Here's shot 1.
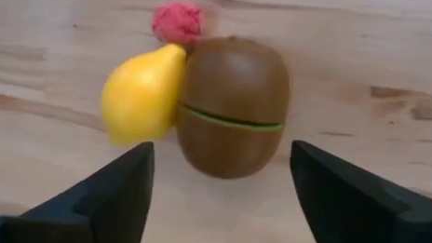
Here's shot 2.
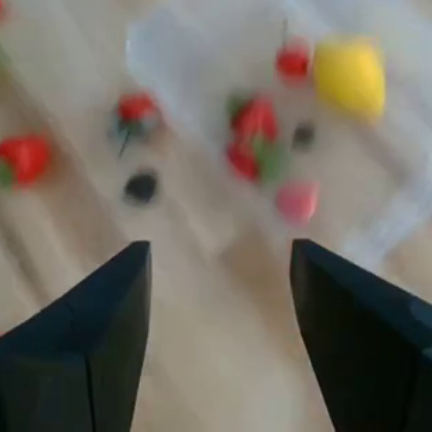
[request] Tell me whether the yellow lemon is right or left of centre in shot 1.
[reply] left
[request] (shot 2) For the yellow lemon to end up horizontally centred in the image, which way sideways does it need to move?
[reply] left
